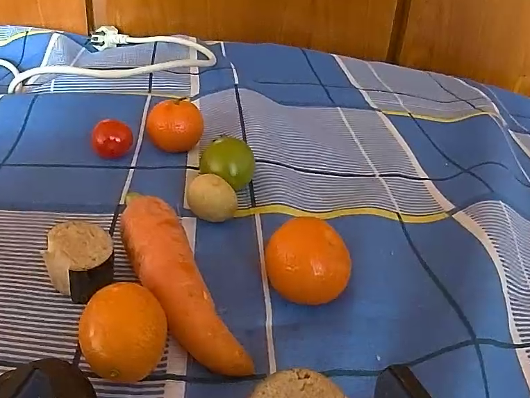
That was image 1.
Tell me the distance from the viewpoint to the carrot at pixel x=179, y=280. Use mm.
174

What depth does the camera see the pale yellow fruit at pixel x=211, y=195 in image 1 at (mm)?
229

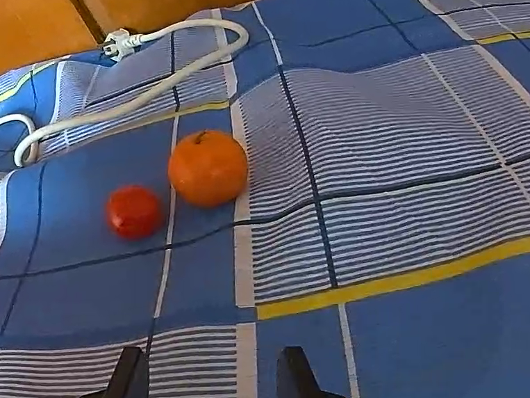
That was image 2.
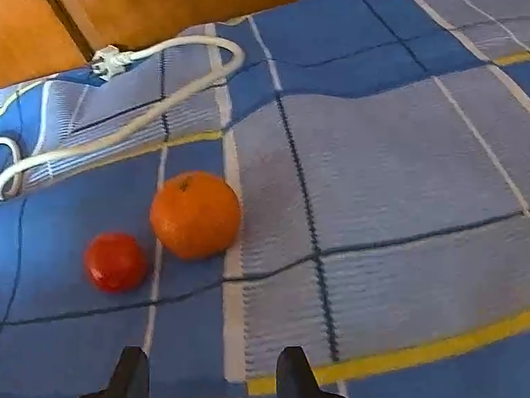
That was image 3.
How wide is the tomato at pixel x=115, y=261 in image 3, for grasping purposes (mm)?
32

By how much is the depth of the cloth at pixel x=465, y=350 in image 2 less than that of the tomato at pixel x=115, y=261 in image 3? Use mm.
65

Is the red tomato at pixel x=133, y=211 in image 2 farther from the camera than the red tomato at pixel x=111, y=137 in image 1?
no

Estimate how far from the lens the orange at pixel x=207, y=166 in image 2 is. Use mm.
199

